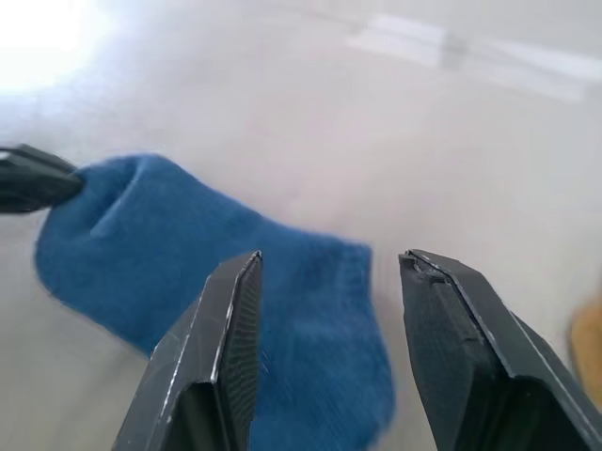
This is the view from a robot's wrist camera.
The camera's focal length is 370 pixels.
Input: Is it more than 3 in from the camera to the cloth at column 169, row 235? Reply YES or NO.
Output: YES.
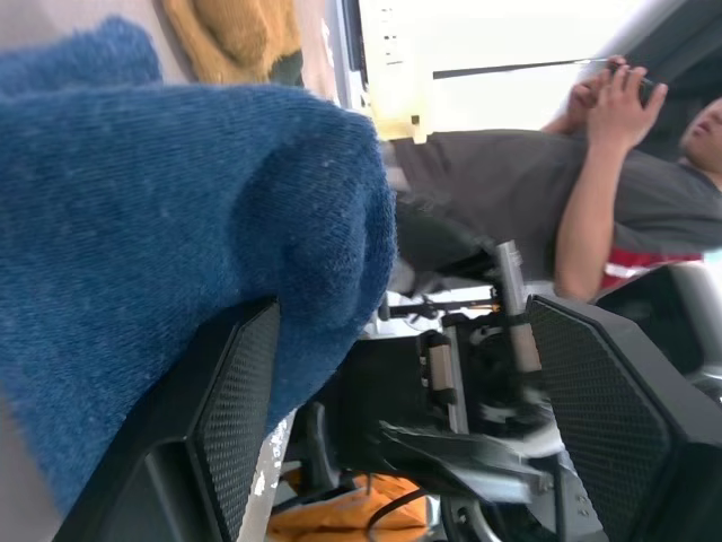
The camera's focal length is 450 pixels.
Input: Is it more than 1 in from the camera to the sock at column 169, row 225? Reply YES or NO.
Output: YES.
